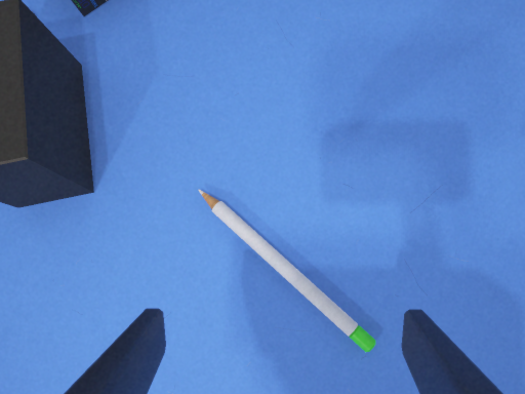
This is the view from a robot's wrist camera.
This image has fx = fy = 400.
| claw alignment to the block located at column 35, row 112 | left by 11.5 centimetres, up by 6.1 centimetres |
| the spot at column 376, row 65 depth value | 23.8 centimetres |
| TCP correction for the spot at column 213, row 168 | left by 4.0 centimetres, up by 2.8 centimetres |
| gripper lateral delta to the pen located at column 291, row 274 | right by 0.4 centimetres |
